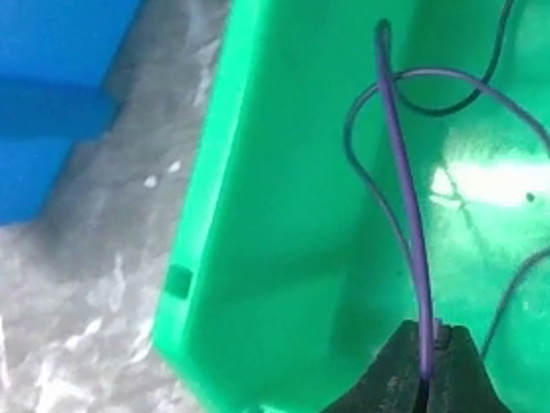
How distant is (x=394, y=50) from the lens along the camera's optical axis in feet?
0.815

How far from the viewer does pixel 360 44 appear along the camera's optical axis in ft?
0.742

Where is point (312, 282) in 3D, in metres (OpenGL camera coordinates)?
(0.011, -0.021, -0.245)

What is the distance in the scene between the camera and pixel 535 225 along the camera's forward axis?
9.36 inches

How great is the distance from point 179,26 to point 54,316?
0.366 feet

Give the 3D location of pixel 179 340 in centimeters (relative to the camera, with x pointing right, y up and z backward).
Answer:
(-2.0, -3.0, -20.3)

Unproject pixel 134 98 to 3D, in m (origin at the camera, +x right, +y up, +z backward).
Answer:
(-0.045, 0.036, -0.304)

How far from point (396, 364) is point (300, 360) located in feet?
0.449

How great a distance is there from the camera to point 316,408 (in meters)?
0.235

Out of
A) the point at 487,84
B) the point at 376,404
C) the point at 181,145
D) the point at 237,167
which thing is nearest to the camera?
the point at 376,404

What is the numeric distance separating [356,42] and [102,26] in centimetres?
9.7

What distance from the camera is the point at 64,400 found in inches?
12.80

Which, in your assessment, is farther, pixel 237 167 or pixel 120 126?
pixel 120 126

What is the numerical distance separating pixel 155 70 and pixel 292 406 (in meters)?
0.125

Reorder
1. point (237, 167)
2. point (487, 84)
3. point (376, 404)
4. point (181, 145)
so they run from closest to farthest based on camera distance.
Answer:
point (376, 404) → point (237, 167) → point (487, 84) → point (181, 145)

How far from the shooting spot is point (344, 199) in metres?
0.245

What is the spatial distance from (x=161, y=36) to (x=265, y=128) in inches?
4.41

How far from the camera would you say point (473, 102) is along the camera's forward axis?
0.245 meters

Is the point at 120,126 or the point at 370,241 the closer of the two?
the point at 370,241

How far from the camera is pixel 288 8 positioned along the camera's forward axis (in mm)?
194

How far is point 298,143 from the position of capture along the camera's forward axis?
0.699 feet

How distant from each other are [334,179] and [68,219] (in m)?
0.120
